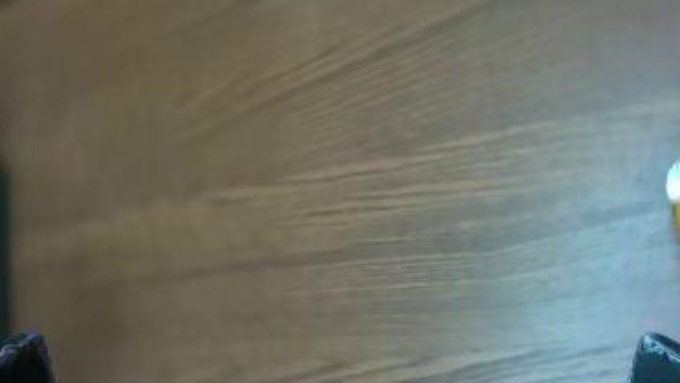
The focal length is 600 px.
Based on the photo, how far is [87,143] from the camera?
71.0 centimetres

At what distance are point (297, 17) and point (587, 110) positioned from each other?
0.977ft

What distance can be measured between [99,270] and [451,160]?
406 mm

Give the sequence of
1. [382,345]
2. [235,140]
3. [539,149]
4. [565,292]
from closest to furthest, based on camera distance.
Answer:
1. [565,292]
2. [539,149]
3. [382,345]
4. [235,140]

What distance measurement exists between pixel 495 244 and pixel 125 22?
0.537 m

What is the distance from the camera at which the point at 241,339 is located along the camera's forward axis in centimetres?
54.1

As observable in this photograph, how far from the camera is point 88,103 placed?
72.6 centimetres

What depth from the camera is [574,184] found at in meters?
0.426

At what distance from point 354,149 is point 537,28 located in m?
0.181

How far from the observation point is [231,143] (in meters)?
0.596

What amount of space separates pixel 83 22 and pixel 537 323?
26.54 inches

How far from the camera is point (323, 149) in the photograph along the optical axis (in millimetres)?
540

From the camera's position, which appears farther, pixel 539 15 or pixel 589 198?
pixel 539 15

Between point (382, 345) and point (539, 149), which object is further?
point (382, 345)

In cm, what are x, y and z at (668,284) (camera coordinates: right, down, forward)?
(21.1, 6.0, 38.6)

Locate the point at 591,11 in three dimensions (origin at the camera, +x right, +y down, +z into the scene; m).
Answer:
(0.192, -0.137, 0.445)

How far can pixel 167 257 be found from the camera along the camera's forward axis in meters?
0.605

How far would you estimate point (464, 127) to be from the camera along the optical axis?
1.565ft

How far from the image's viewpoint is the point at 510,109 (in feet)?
1.513

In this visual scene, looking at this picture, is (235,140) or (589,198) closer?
(589,198)

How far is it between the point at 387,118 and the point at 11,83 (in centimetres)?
60.1

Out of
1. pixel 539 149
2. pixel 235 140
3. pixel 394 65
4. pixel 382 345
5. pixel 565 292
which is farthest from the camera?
pixel 235 140

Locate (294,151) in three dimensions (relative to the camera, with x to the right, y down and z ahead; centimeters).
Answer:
(-4.3, -3.8, 55.6)
